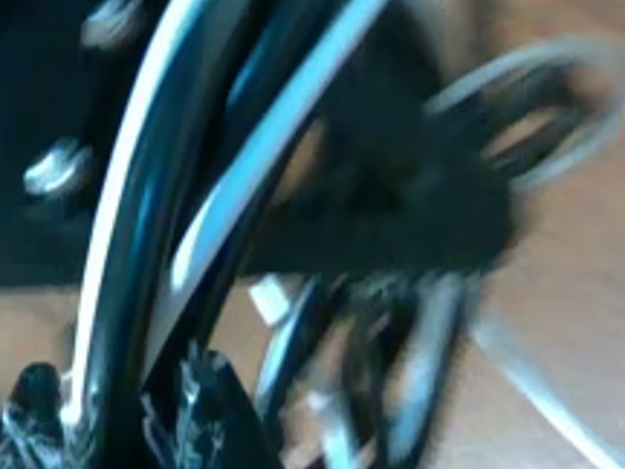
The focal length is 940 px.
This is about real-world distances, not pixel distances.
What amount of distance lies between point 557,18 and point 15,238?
0.256 metres

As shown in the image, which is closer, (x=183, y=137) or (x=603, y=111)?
(x=183, y=137)

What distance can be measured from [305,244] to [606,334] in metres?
0.194

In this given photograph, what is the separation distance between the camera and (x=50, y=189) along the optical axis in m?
0.119

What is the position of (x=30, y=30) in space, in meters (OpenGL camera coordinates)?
(-0.036, 0.026, -0.115)

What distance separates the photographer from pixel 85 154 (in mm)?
120

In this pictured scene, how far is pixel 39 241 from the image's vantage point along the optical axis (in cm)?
12.0

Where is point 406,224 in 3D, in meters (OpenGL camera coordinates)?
(0.012, 0.002, -0.135)

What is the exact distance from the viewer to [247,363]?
373 millimetres

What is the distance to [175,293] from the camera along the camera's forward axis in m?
0.091

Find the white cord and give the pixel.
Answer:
(128, 154)

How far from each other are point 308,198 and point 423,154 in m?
0.017

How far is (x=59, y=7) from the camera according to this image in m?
0.115

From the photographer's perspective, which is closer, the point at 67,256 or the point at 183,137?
the point at 183,137

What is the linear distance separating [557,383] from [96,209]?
216mm

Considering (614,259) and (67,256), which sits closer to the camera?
(67,256)

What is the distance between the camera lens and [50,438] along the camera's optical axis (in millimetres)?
79

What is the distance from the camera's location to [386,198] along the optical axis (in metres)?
0.134
